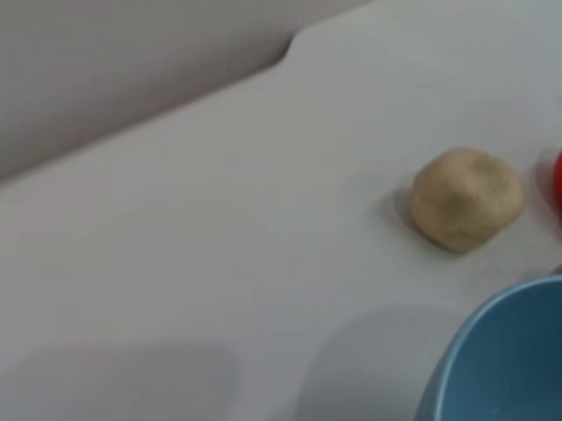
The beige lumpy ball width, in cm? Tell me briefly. Edge to edge, the beige lumpy ball spans 6.2 cm.
